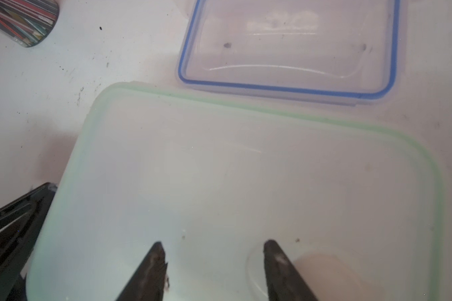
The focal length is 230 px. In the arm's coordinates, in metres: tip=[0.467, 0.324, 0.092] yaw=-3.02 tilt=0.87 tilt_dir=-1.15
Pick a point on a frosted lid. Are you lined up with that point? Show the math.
Frosted lid: pixel (296, 37)
Spot straight below the gripper: (249, 239)
Gap right in the image: about 0.050 m
Gap up in the image: about 0.154 m
Image right, in the arm's axes = (cos(yaw), sin(yaw)) = (cos(-3.02), sin(-3.02)) = (-0.993, -0.121)
Image up, in the arm's axes = (-sin(yaw), cos(yaw)) = (0.121, -0.993)
Move = gap right * image right + gap up * image up = 0.050 * (-0.993, -0.121) + 0.154 * (0.121, -0.993) = (-0.031, -0.159) m
Goal = tip + move = (0.467, 0.324) + (-0.031, -0.159) = (0.436, 0.165) m
Length of the move = sqrt((-0.031)^2 + (-0.159)^2) = 0.162 m
Lined up (within 0.02 m)? 0.162 >= 0.02, so no
